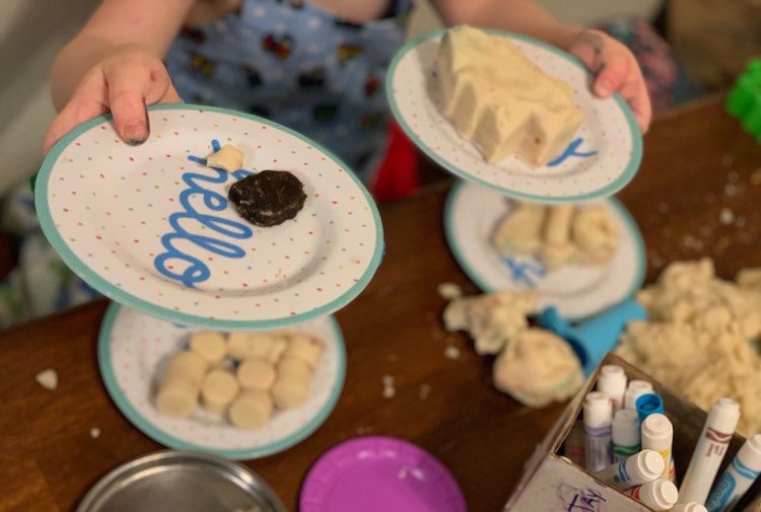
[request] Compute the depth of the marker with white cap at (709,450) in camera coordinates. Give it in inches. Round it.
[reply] Estimated at 27 inches.
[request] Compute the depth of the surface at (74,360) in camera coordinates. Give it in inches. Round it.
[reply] Estimated at 32 inches.
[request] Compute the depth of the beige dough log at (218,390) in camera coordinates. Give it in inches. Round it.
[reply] Estimated at 31 inches.
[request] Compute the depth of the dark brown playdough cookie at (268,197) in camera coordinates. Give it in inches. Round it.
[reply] Estimated at 27 inches.
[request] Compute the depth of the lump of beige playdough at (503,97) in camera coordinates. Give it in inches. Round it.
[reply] Estimated at 32 inches.
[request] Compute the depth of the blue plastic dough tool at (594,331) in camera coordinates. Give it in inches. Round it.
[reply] Estimated at 35 inches.
